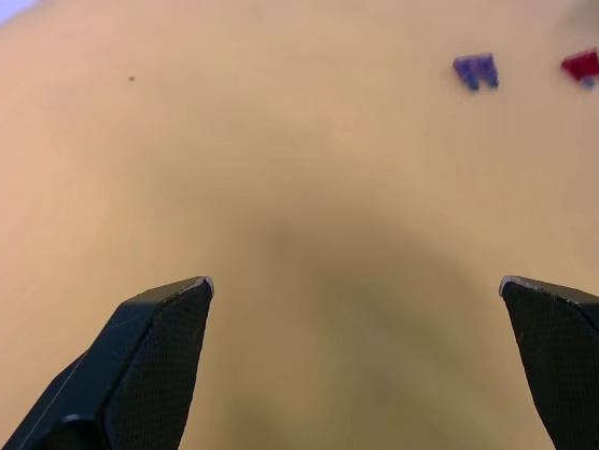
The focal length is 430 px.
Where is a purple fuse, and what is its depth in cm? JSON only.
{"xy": [476, 71], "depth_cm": 20.2}
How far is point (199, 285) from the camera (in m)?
0.10
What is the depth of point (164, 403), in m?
0.07
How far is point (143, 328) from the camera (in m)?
0.07
